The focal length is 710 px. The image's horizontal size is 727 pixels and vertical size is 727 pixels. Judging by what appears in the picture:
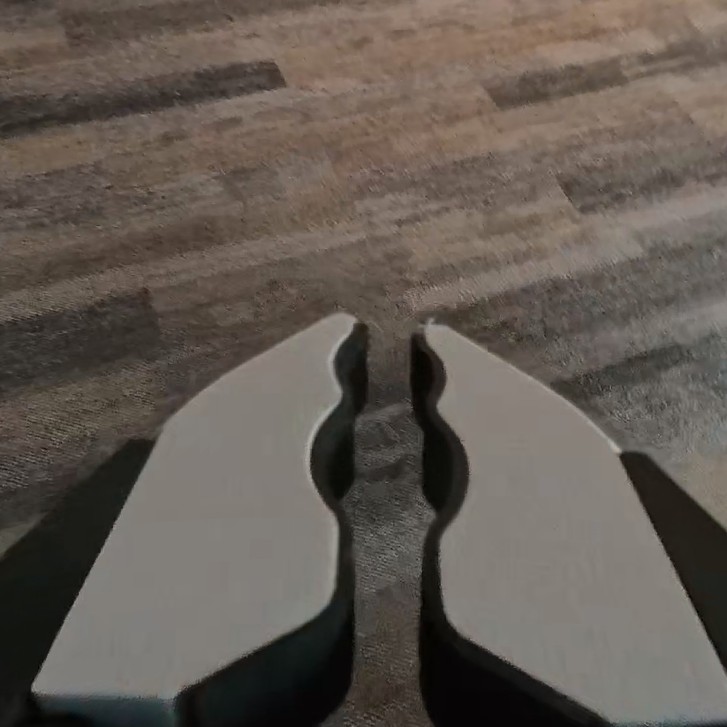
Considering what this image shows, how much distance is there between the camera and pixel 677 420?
49.47 inches

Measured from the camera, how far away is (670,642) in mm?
68

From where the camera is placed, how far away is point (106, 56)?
1.75 meters

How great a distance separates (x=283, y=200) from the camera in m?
1.51

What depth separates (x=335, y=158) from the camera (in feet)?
5.24

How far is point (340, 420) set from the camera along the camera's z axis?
0.322 feet
